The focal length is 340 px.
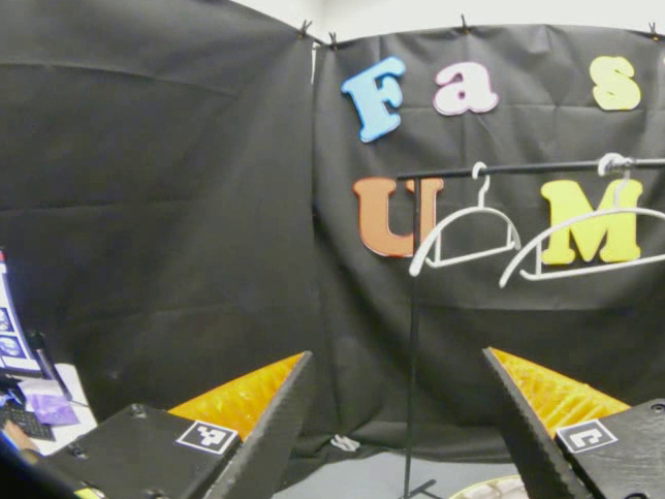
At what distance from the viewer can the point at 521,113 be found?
2.627 feet

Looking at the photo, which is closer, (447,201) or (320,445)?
(447,201)

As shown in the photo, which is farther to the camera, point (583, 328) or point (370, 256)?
point (370, 256)

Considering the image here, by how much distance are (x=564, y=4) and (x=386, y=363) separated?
1.943 metres

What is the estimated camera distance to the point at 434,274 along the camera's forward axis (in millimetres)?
975

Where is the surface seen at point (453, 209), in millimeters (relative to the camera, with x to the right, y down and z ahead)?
(355, -133, 932)

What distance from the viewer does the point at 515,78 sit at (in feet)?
2.593

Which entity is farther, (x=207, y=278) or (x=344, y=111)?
(x=344, y=111)

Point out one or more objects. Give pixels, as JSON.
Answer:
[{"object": "keyboard", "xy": [20, 417]}, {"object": "small white table", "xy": [73, 433]}, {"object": "grey floor", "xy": [351, 488]}, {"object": "thin black clothes rack", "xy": [412, 415]}]

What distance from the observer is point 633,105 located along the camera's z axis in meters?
0.598

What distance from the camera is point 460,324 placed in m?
0.952

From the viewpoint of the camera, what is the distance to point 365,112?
1039mm

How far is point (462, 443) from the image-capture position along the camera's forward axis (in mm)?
1018

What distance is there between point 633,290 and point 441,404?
2.543ft

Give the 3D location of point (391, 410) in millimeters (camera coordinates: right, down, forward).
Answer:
(189, 721, 1156)

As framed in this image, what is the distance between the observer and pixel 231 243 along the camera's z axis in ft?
3.002

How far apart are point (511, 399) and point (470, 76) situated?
1.084 meters

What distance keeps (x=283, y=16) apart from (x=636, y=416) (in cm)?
198.6
